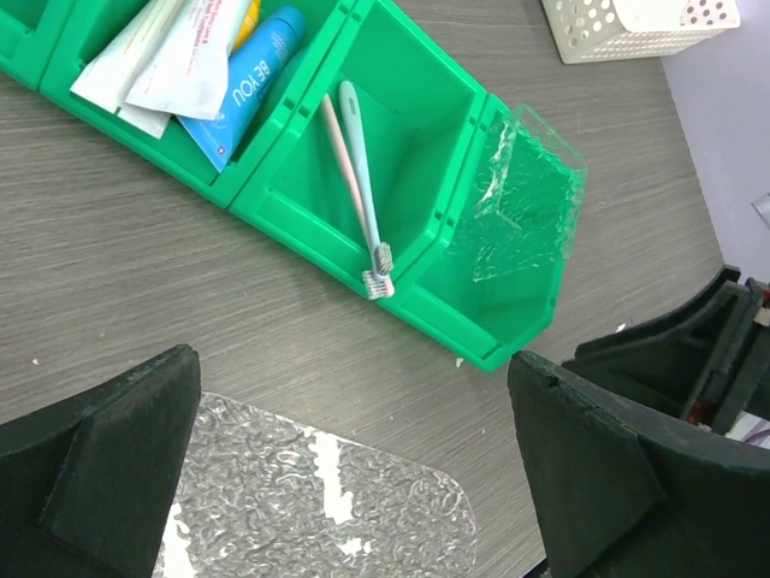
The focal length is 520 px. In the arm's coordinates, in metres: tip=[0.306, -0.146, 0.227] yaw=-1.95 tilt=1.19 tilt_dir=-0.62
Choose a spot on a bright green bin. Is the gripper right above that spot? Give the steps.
Bright green bin: pixel (9, 30)
Going straight down, the gripper lands at: (188, 392)
Gap right in the picture ≈ -0.118 m
Gap up in the picture ≈ 0.181 m
Picture right, in the arm's axes = (cos(yaw), sin(yaw)) = (cos(-1.95), sin(-1.95)) = (-0.370, -0.929)
Picture up, in the arm's axes = (-sin(yaw), cos(yaw)) = (0.929, -0.370)
Move = gap right × picture right + gap up × picture up = -0.118 × (-0.370, -0.929) + 0.181 × (0.929, -0.370) = (0.212, 0.043) m
Target = tip + move = (0.306, -0.146) + (0.212, 0.043) = (0.518, -0.103) m
Length of the move = √(0.212² + 0.043²) = 0.216 m
Lined up (within 0.02 m)? 0.216 ≥ 0.02, so no
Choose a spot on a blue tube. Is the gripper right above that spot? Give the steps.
Blue tube: pixel (266, 51)
Going straight down, the gripper lands at: (188, 392)
Gap right in the picture ≈ 0.018 m
Gap up in the picture ≈ 0.213 m
Picture right, in the arm's axes = (cos(yaw), sin(yaw)) = (cos(-1.95), sin(-1.95)) = (-0.370, -0.929)
Picture up, in the arm's axes = (-sin(yaw), cos(yaw)) = (0.929, -0.370)
Move = gap right × picture right + gap up × picture up = 0.018 × (-0.370, -0.929) + 0.213 × (0.929, -0.370) = (0.191, -0.096) m
Target = tip + move = (0.306, -0.146) + (0.191, -0.096) = (0.497, -0.242) m
Length of the move = √(0.191² + (-0.096)²) = 0.214 m
Lined up (within 0.02 m)? 0.214 ≥ 0.02, so no
